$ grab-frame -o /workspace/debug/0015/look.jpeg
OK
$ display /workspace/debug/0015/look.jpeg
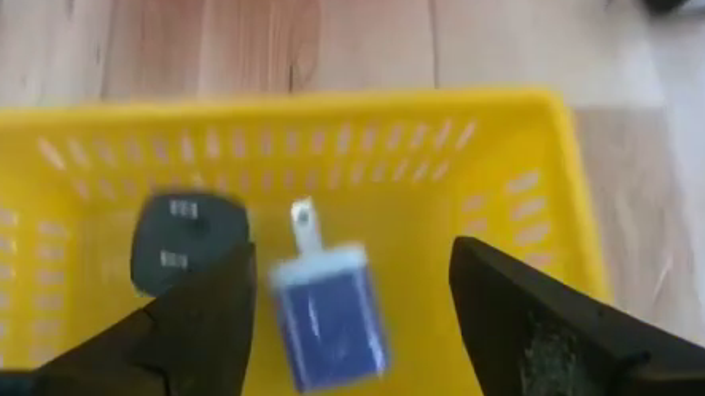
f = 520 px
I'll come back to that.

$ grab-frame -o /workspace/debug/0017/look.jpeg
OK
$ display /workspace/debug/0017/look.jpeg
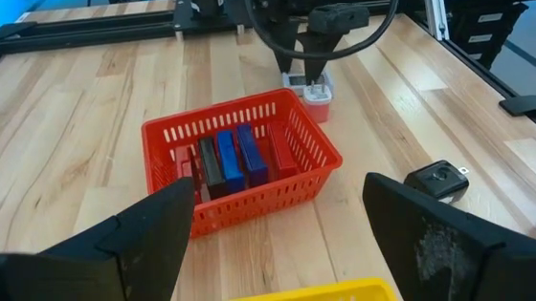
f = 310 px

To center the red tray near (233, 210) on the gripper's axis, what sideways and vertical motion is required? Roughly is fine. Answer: Left by 3 cm / down by 9 cm
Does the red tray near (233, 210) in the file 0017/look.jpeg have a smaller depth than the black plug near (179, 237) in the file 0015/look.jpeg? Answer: No
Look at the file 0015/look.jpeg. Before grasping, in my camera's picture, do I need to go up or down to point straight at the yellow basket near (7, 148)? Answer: Up
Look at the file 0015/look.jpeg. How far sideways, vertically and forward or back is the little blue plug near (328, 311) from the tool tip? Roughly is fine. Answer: Left by 1 cm / down by 3 cm / forward by 2 cm
